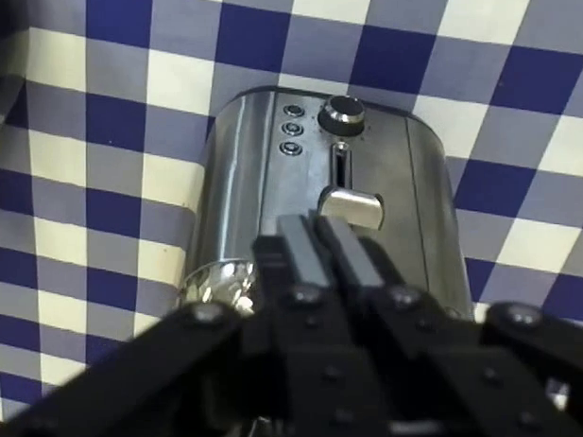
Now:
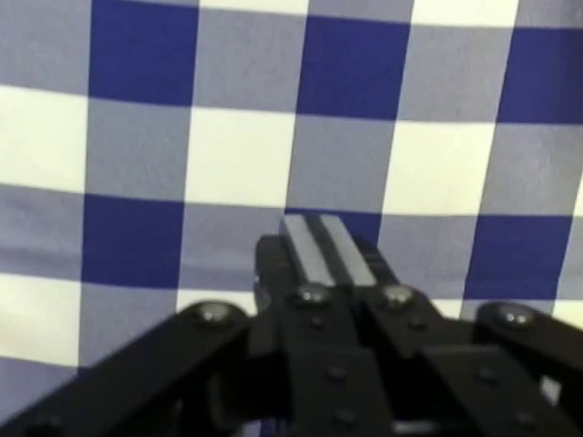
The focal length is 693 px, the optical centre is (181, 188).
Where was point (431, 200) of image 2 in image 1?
out of view
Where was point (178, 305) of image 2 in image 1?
out of view
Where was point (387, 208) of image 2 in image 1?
out of view
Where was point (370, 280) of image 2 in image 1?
on the gripper
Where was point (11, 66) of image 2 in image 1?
out of view
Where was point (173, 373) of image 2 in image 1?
on the gripper
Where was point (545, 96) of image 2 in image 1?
out of view
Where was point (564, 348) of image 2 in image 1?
on the gripper
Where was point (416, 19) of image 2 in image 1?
out of view
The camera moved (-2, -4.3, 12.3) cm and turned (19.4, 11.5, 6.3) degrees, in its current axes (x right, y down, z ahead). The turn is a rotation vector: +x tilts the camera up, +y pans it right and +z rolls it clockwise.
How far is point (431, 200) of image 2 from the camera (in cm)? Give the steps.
Same point in image 1: out of view, so can't triangulate
Depth ≈ 31.2 cm
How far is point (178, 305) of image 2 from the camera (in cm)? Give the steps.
Same point in image 1: out of view, so can't triangulate
Depth ≈ 31.9 cm
